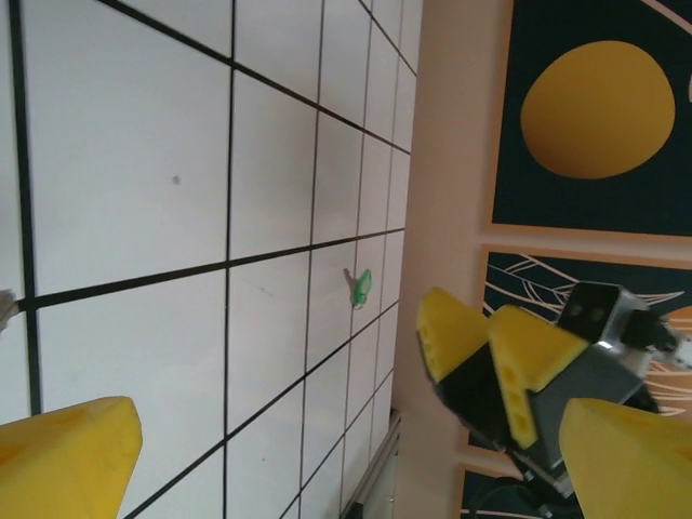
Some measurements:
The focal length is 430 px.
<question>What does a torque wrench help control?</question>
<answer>How tightly a fastener is turned</answer>
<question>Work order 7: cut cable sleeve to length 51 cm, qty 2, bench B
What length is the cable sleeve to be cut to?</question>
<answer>51 cm</answer>
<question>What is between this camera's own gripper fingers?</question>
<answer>Nothing, they are empty</answer>
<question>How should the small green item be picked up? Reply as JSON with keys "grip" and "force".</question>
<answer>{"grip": "pinch between the fingertips", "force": "light"}</answer>
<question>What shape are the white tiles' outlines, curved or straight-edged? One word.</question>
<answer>Straight-edged</answer>
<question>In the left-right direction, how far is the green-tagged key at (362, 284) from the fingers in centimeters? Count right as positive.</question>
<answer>1.6</answer>
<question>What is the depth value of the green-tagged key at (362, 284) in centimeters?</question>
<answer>43.3</answer>
